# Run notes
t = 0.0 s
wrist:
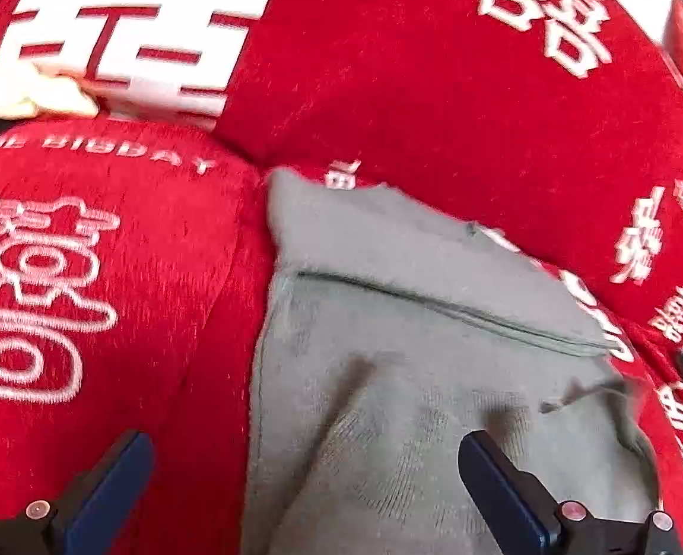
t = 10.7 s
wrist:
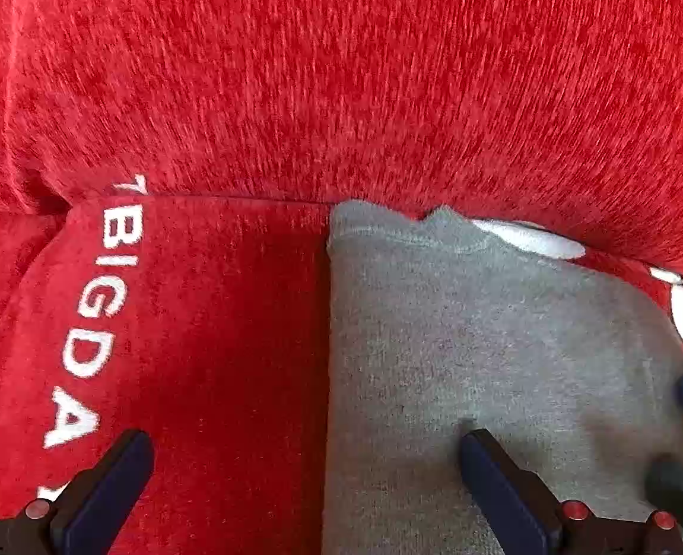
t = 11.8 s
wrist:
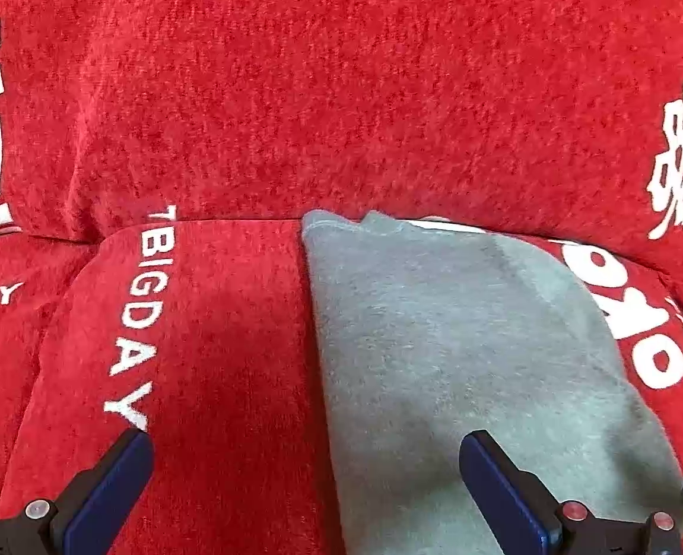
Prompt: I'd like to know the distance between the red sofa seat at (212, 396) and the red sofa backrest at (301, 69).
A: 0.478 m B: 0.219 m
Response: B

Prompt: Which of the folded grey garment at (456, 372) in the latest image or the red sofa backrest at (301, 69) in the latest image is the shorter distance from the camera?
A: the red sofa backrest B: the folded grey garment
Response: B

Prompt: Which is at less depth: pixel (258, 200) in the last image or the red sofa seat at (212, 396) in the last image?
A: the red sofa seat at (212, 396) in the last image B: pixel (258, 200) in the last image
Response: A

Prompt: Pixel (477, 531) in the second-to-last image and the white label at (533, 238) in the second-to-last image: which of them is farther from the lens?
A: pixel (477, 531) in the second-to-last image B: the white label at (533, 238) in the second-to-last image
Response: B

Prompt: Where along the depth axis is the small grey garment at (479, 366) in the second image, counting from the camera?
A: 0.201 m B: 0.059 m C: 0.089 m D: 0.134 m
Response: D

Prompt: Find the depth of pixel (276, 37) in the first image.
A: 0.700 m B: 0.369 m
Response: B

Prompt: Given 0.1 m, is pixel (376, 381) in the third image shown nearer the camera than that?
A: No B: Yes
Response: A

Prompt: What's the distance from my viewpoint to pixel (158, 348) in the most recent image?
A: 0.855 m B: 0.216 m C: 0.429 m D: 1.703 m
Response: B

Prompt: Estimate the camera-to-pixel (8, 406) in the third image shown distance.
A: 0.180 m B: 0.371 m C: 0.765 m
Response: A

